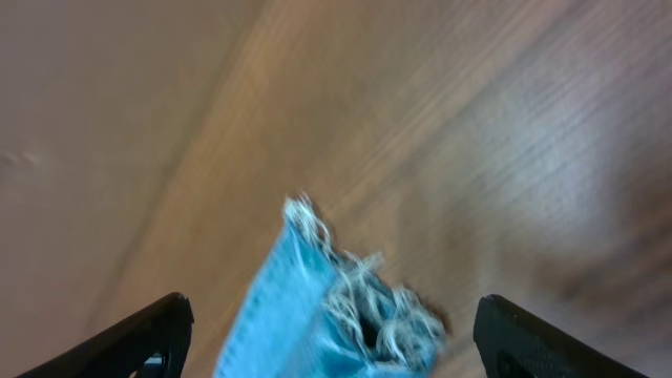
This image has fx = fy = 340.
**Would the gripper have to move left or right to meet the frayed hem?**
Right

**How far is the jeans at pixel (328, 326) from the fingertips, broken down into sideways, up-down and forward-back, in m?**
0.004 m to the left / 0.103 m down / 0.092 m forward

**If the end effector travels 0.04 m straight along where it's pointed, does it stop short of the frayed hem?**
Yes

